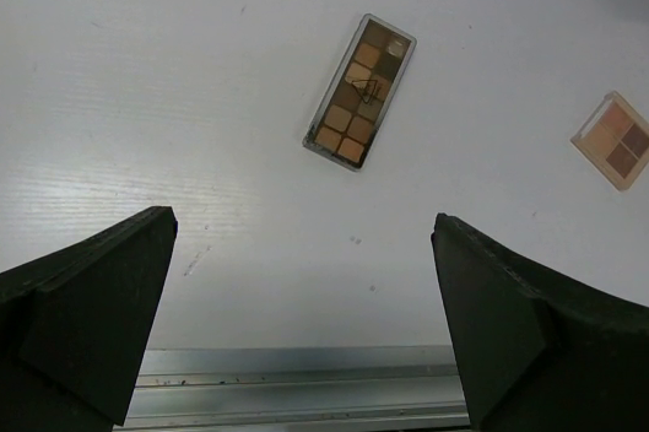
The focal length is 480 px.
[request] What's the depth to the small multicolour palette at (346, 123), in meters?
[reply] 0.395 m
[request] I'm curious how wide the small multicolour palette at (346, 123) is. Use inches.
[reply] 2.0 in
